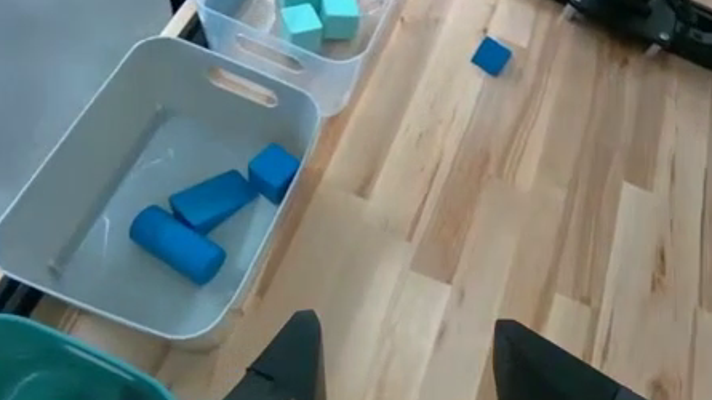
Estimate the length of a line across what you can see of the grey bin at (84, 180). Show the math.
Physical size ≈ 20.2 cm
Edges: (96, 315), (213, 53)
Size in pixels = sqrt((213 - 96)^2 + (315 - 53)^2) = 287 px
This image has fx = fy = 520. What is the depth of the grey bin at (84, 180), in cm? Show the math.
Distance = focal length * physical size / size in pixels = 520 * 20.2 / 287 = 36.6 cm
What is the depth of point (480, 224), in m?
0.453
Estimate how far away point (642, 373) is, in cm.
43.5
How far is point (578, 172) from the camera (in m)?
0.498
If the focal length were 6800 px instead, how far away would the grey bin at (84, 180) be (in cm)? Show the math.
Distance = focal length * physical size / size in pixels = 6800 * 20.2 / 287 = 478.6 cm
